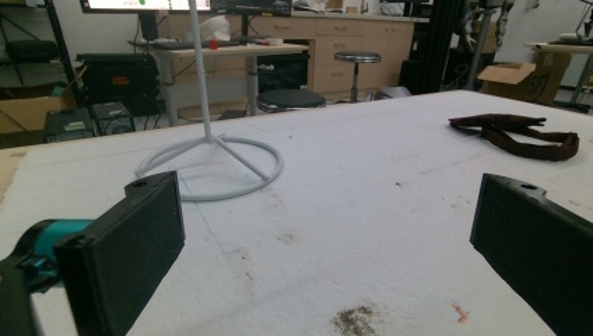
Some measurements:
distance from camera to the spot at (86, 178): 279 mm
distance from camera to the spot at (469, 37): 3414 mm
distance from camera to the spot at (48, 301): 159 mm
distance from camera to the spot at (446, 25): 1429 mm
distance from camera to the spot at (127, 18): 2555 mm
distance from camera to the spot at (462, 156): 347 mm
